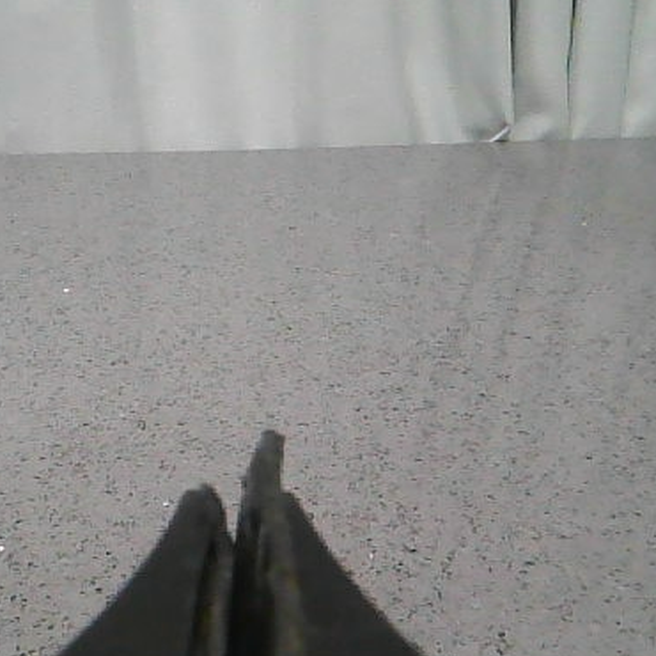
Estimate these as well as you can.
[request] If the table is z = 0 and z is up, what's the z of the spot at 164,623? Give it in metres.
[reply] 0.198m.
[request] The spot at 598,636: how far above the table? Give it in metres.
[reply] 0.000m.
